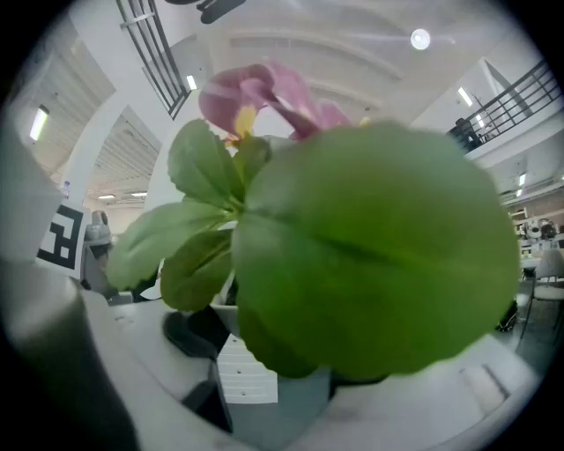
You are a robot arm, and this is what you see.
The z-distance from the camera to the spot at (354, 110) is 3.29 m.
